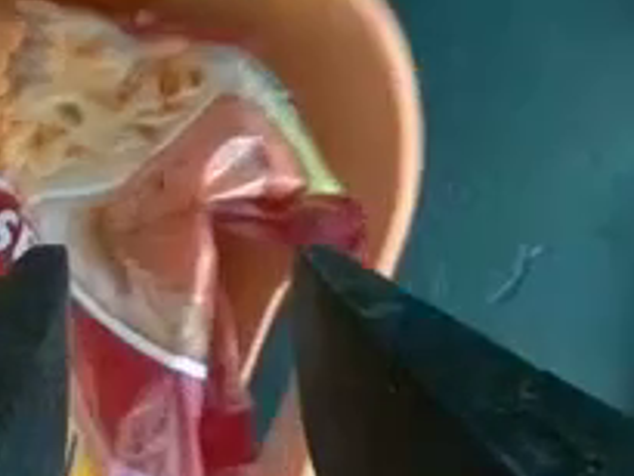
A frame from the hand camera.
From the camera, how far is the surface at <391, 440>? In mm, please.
About 83 mm from the camera.
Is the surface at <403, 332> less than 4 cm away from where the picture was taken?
Nope.
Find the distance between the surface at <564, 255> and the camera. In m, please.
Somewhere near 0.273 m.
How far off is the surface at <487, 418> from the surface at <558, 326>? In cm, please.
I get 20.7 cm.
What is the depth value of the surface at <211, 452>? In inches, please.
Around 4.8 in.
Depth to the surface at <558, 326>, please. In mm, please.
Looks like 274 mm.
